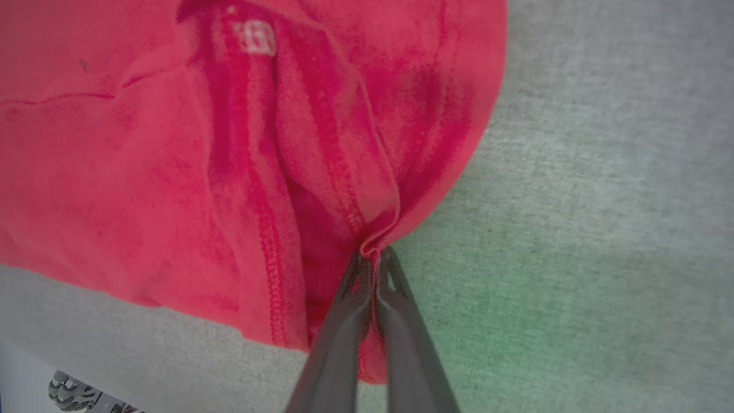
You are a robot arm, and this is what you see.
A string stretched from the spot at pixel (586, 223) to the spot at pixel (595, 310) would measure 2.9 centimeters.
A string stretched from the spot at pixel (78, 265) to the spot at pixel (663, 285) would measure 23.0 centimeters.
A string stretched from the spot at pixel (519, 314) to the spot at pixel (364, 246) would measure 5.6 centimeters.
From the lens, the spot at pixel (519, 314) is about 9.3 centimeters away.
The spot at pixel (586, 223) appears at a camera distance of 8.5 centimeters.
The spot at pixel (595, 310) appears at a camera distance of 8.8 centimeters.
